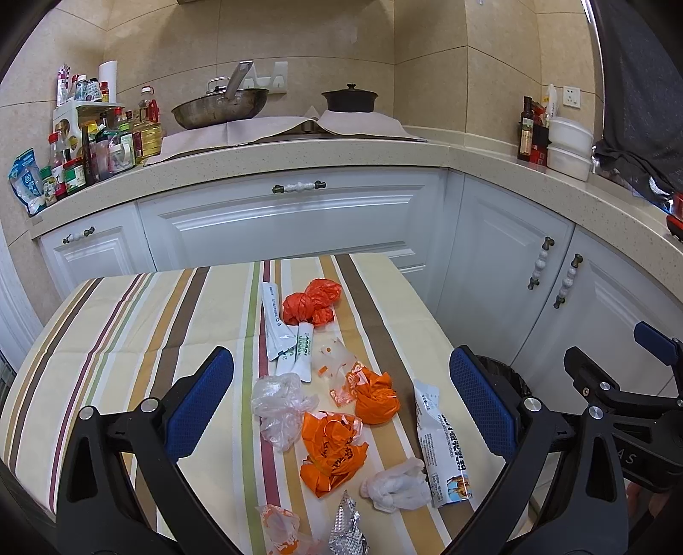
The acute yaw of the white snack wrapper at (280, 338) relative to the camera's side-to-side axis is 76°.
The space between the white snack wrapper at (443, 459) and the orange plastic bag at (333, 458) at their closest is 5.2 centimeters.
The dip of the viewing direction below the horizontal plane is 33°.
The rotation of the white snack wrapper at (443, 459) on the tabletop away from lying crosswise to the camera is 82°.
